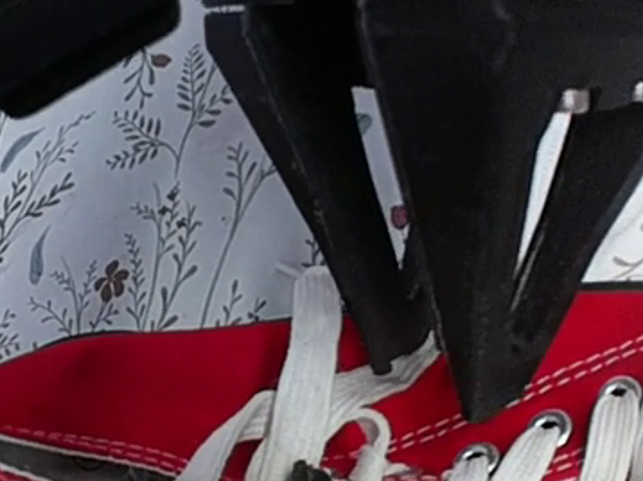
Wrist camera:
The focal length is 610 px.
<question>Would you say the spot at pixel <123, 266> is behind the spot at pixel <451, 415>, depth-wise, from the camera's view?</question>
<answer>yes</answer>
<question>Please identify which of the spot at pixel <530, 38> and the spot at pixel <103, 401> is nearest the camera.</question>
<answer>The spot at pixel <530, 38> is closer to the camera.</answer>
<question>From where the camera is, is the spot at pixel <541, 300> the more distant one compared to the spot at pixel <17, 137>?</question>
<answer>no</answer>
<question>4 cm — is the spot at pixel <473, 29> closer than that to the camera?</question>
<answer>no</answer>
